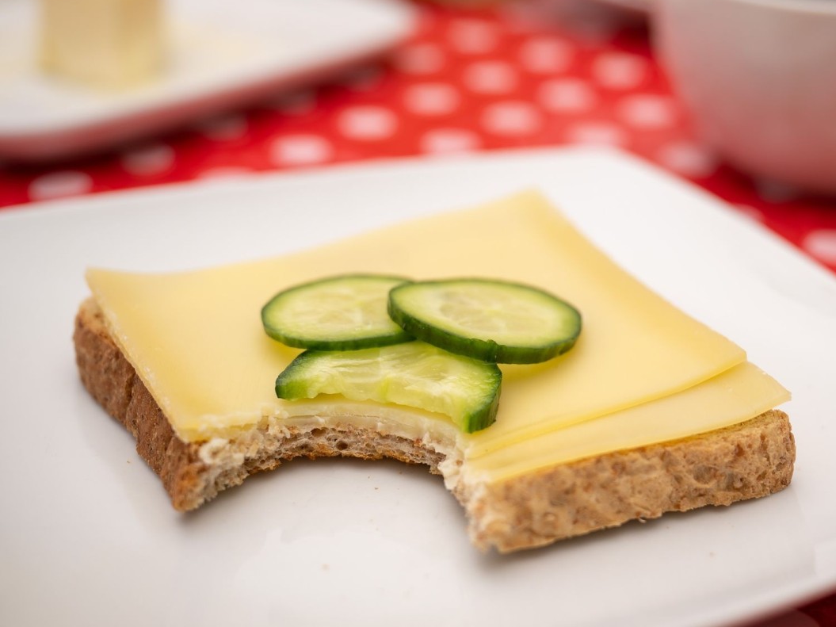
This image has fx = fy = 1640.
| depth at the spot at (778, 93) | 0.399 m |
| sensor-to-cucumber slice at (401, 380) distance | 0.285 m |
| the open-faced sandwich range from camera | 0.285 m |
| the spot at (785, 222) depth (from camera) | 0.417 m |
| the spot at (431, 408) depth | 0.280 m |
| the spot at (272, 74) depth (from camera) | 0.461 m |
